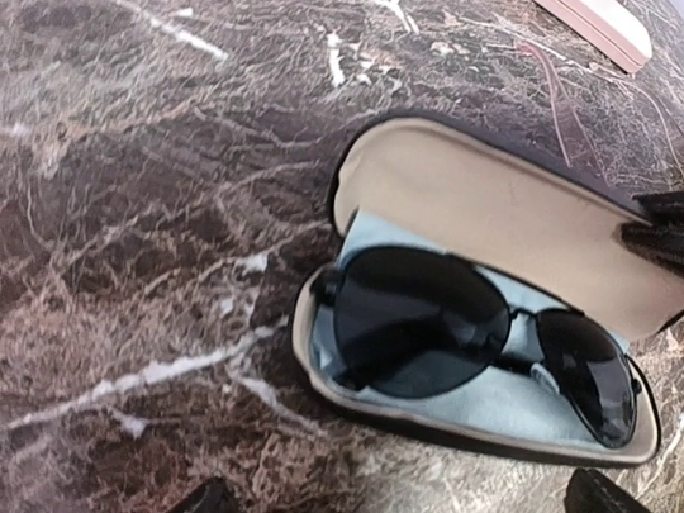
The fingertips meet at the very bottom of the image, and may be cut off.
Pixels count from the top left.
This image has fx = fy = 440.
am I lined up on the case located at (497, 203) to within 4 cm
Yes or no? No
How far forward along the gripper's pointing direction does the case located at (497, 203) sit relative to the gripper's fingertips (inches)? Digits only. 3.0
